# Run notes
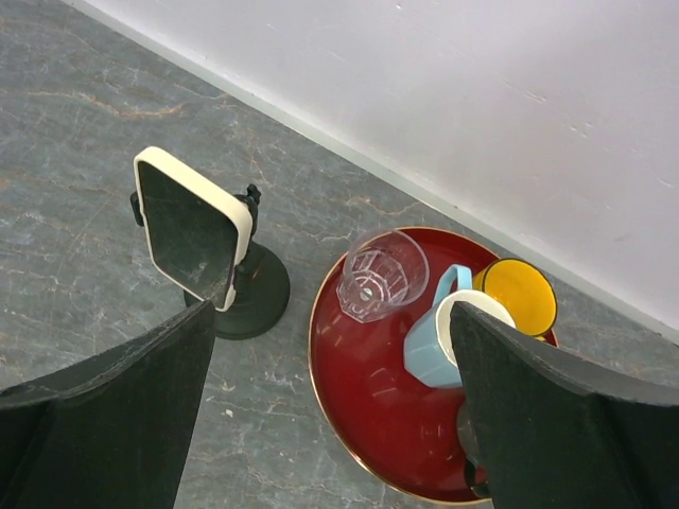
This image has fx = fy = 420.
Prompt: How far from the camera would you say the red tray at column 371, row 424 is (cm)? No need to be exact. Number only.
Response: 42

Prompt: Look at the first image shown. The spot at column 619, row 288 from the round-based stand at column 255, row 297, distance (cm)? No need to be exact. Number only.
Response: 50

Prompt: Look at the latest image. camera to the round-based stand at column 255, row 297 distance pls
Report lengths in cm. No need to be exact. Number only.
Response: 44

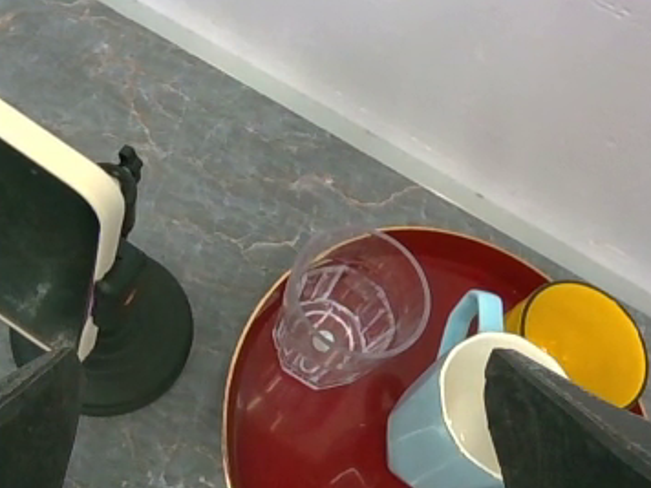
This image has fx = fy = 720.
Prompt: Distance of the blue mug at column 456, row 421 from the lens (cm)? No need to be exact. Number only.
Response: 40

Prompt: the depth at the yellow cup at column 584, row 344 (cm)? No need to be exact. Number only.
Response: 48

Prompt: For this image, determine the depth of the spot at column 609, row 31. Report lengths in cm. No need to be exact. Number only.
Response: 47

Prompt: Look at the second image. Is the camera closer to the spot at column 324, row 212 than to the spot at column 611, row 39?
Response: nope

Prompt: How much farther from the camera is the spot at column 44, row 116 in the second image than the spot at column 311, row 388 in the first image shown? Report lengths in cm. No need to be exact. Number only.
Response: 8

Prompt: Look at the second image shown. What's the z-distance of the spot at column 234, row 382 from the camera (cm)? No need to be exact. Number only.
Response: 44

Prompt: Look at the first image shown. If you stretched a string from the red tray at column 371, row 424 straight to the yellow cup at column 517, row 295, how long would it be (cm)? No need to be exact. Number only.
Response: 22

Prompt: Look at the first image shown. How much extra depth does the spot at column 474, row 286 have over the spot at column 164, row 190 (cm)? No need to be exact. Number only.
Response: 20

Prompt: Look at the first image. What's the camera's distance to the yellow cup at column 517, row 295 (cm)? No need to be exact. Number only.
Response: 47

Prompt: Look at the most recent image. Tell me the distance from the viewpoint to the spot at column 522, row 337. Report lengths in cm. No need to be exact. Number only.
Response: 43

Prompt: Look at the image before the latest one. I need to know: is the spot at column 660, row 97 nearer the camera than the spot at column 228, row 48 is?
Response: yep

